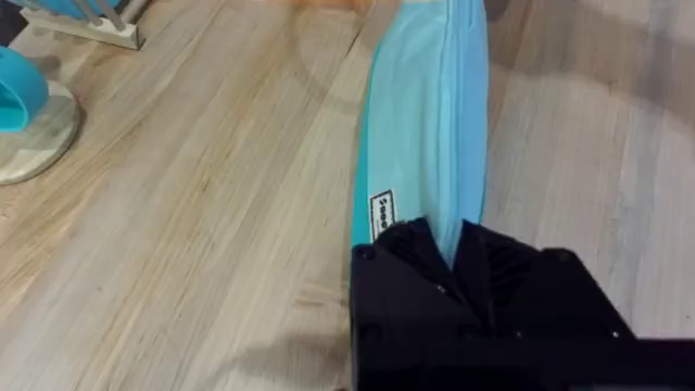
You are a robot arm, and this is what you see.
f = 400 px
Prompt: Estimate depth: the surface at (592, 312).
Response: Around 117 millimeters

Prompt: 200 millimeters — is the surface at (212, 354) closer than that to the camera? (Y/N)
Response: N

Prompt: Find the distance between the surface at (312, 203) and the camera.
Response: Around 291 millimeters

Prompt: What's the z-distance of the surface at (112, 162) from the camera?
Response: Around 319 millimeters

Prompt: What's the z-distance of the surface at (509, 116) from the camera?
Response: Around 307 millimeters

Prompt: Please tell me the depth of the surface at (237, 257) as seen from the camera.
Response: Around 279 millimeters

